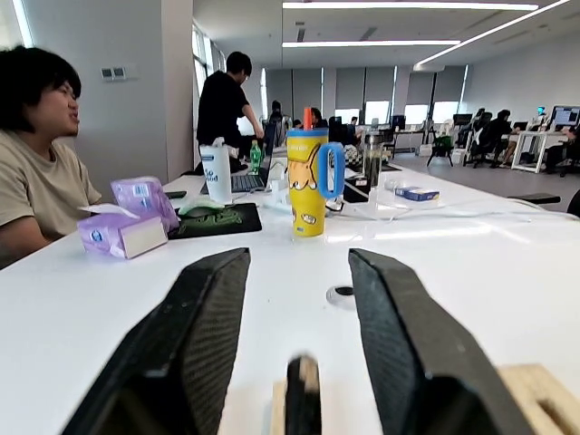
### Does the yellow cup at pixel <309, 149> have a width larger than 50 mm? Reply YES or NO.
YES

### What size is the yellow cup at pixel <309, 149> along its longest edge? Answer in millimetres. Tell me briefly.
Best guess, 209 mm.

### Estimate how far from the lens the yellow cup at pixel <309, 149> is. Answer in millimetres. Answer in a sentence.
That's 517 mm.

